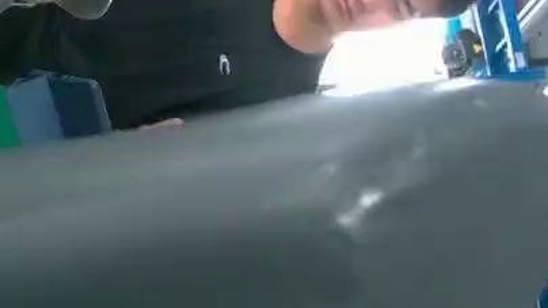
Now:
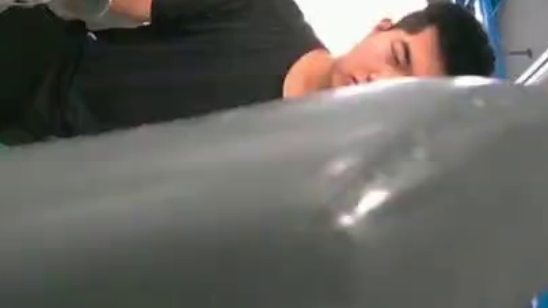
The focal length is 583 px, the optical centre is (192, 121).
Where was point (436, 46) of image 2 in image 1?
out of view
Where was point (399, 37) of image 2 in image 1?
out of view
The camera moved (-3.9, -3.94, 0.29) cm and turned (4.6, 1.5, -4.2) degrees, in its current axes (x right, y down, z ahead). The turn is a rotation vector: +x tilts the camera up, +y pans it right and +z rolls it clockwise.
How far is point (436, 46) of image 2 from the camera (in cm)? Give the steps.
In image 1: out of view, so can't triangulate
Estimated depth: about 96.1 cm
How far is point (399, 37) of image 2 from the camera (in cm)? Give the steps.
In image 1: out of view, so can't triangulate
Estimated depth: about 98.0 cm
